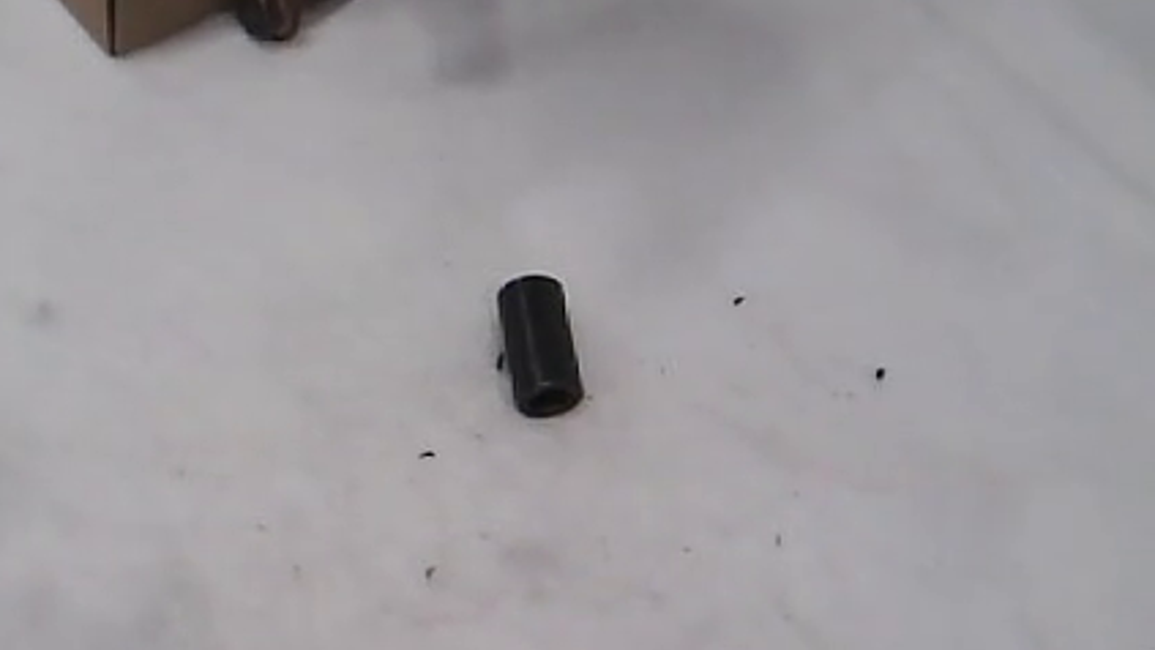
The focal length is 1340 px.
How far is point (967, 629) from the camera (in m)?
0.344
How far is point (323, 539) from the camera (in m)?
0.319
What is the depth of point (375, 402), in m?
0.340
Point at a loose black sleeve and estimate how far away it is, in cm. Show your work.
Pixel: (542, 342)
Opposite edges: (524, 276), (552, 415)
Span in the image = √((552 − 524)² + (415 − 276)²) = 142 px
Actual span ≈ 3.7 cm
Distance from the camera = focal length × actual span / span in the image = 1340 × 3.7 / 142 = 34.9 cm
